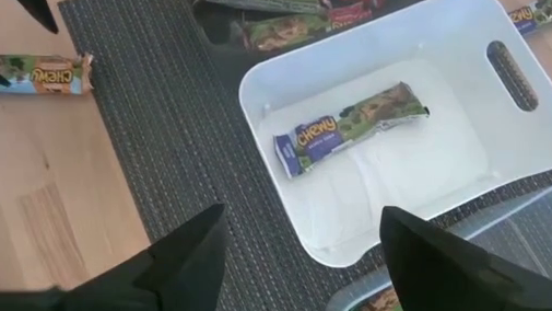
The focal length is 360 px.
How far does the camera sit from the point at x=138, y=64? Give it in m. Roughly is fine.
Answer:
roughly 0.32 m
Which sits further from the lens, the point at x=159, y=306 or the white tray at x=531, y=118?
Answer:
the white tray at x=531, y=118
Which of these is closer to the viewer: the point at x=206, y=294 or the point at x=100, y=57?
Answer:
the point at x=206, y=294
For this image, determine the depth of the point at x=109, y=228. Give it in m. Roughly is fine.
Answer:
roughly 0.28 m
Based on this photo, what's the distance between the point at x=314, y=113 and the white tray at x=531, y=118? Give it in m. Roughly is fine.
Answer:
roughly 0.16 m
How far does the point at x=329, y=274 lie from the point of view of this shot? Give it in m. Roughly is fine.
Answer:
roughly 0.28 m
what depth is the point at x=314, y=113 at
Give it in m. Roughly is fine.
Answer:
roughly 0.31 m
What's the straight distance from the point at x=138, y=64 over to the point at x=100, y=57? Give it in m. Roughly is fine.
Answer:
roughly 0.04 m
